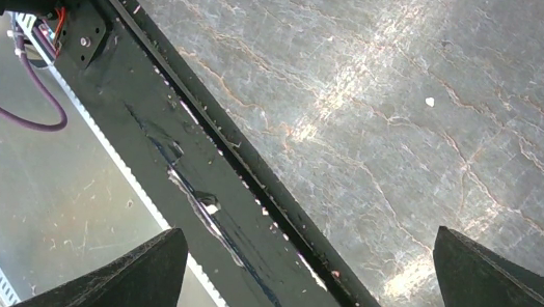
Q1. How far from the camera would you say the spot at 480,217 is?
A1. 32.6cm

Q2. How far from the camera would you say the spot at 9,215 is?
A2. 68.4cm

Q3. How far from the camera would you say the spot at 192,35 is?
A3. 45.7cm

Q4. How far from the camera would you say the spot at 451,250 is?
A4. 12.6cm

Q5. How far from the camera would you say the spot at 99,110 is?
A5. 54.2cm

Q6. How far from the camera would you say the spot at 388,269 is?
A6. 37.3cm

